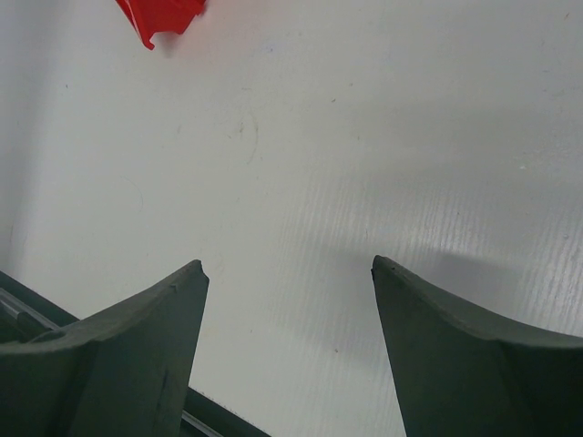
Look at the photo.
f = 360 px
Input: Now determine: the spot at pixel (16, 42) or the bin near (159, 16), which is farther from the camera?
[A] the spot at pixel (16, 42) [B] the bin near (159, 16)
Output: A
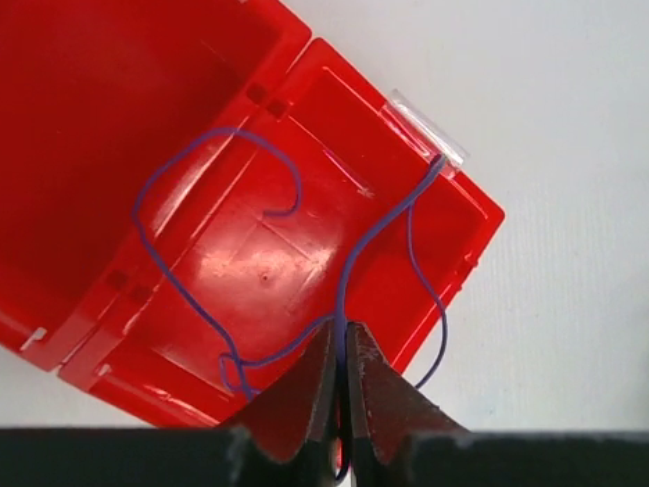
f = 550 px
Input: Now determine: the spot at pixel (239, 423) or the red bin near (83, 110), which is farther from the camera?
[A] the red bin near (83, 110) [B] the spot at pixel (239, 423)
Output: A
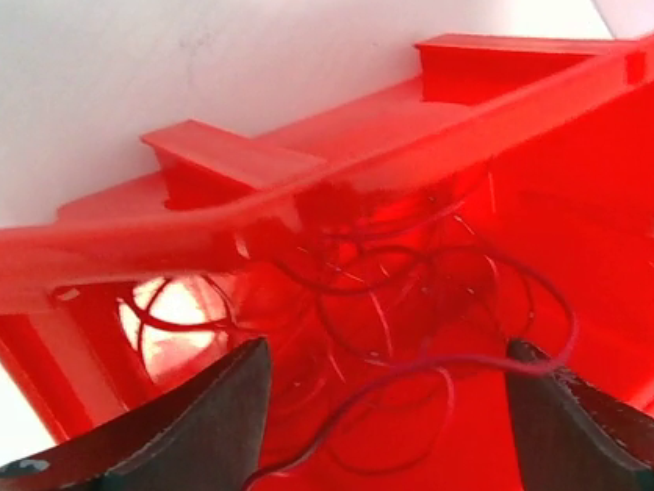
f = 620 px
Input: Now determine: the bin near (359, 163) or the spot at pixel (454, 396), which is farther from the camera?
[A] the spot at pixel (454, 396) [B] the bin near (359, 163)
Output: A
